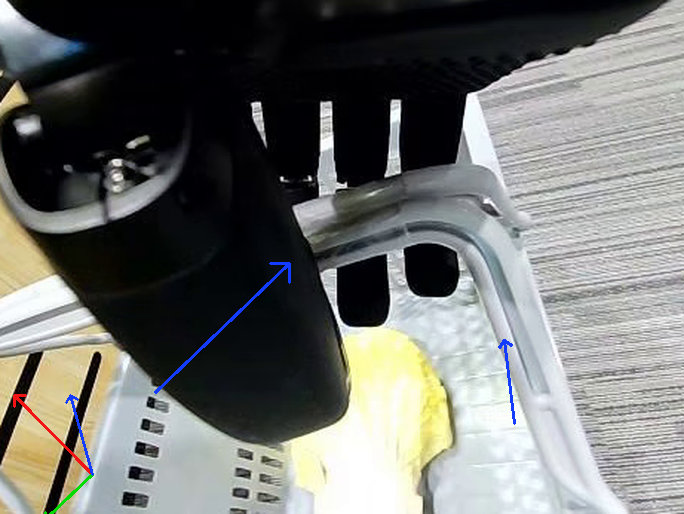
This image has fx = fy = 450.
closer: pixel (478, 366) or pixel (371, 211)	Pixel (371, 211)
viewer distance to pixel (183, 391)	74 mm
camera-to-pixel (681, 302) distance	599 mm
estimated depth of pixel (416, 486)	316 mm
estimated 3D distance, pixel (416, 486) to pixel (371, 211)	276 mm
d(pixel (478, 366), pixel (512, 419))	45 mm
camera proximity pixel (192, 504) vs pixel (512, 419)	Pixel (192, 504)
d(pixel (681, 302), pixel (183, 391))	700 mm
